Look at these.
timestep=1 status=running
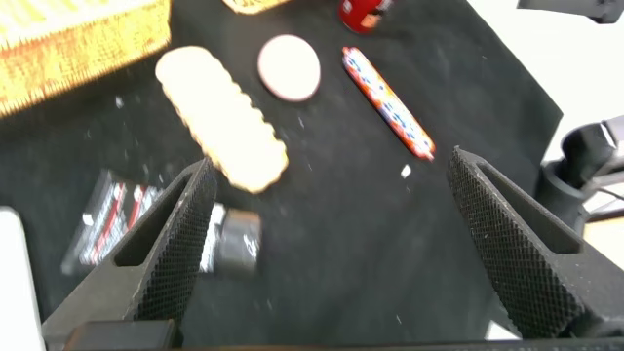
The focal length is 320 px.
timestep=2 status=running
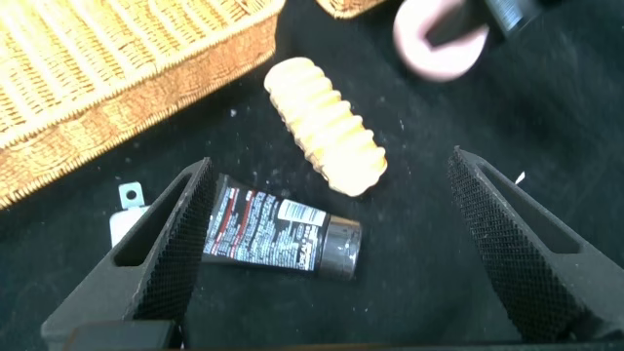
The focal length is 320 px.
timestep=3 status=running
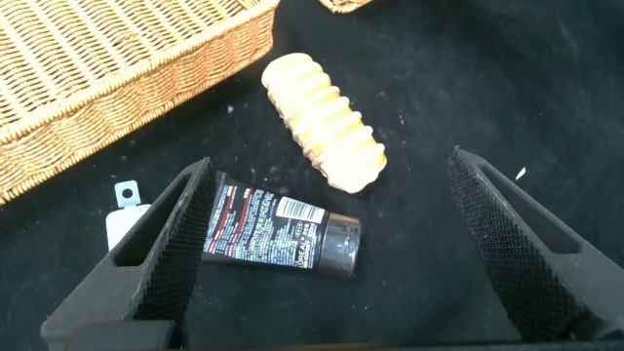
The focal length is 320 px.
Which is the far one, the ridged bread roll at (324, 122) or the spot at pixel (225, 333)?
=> The ridged bread roll at (324, 122)
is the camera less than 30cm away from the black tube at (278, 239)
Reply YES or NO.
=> YES
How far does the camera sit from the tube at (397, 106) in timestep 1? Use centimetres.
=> Approx. 40.0cm
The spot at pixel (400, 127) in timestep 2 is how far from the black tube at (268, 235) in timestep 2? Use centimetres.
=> Approx. 18.9cm
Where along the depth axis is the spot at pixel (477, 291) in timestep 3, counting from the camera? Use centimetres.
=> Approx. 28.8cm
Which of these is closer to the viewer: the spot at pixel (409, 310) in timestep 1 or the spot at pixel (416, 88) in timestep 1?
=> The spot at pixel (409, 310) in timestep 1
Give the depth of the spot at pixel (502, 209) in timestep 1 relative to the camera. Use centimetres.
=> Approx. 8.9cm
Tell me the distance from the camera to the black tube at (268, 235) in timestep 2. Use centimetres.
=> Approx. 24.4cm
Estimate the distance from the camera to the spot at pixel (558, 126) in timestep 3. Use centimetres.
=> Approx. 38.1cm
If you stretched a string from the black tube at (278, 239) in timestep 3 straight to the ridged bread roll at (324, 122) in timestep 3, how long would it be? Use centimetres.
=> Approx. 11.0cm
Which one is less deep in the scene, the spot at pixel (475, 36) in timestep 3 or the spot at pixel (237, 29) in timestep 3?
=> The spot at pixel (237, 29) in timestep 3
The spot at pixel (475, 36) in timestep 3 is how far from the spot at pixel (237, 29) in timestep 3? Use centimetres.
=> Approx. 31.7cm
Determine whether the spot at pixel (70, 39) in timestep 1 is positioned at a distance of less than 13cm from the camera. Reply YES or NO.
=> NO
